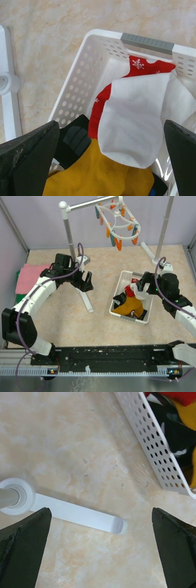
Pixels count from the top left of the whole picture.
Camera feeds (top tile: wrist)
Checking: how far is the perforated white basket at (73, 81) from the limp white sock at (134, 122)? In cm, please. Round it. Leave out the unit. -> 13
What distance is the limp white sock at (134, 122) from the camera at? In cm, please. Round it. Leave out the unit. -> 23
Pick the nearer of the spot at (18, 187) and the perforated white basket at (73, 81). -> spot at (18, 187)
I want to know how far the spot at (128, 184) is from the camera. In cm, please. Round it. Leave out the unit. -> 23
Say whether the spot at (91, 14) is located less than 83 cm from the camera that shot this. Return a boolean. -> True
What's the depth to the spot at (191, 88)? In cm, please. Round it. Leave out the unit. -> 28
